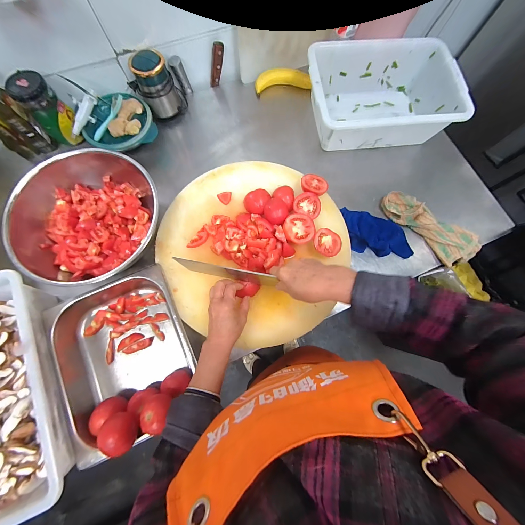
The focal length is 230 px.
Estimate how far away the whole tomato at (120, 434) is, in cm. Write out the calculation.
Edge pixels: (117, 412), (117, 457)
Physical size: about 8.4 cm
Apparent size = 457 - 412 = 45 px
Depth = focal length * physical size / apparent size = 230 * 8.4 / 45 = 42.9 cm
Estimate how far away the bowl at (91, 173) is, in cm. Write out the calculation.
Edge pixels: (1, 218), (157, 218)
Physical size: about 36.0 cm
Apparent size = 157 - 1 = 156 px
Depth = focal length * physical size / apparent size = 230 * 36.0 / 156 = 53.1 cm
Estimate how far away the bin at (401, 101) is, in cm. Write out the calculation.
Edge pixels: (310, 95), (470, 95)
Physical size: about 46.4 cm
Apparent size = 470 - 310 = 160 px
Depth = focal length * physical size / apparent size = 230 * 46.4 / 160 = 66.7 cm
